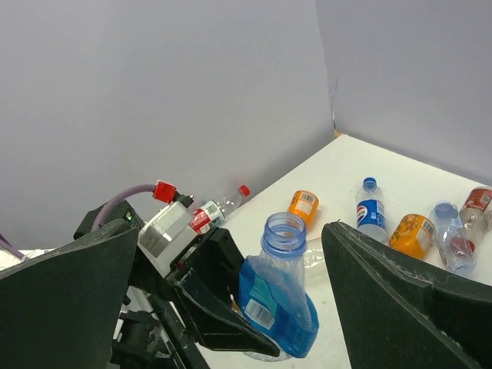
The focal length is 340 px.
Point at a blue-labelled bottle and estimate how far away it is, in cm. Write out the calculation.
Pixel: (371, 219)
Edge pixels: (357, 213), (383, 210)
Size in pixels = √((383 − 357)² + (213 − 210)²) = 26 px
Actual size ≈ 5.5 cm
Depth = focal length × actual size ÷ size in pixels = 340 × 5.5 ÷ 26 = 71.9 cm
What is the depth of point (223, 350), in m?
0.337
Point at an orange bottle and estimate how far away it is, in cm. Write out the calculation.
Pixel: (303, 205)
Edge pixels: (290, 202), (315, 213)
Size in pixels = √((315 − 290)² + (213 − 202)²) = 27 px
Actual size ≈ 6.2 cm
Depth = focal length × actual size ÷ size in pixels = 340 × 6.2 ÷ 27 = 78.1 cm
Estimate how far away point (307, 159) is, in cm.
100.9
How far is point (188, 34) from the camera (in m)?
0.705
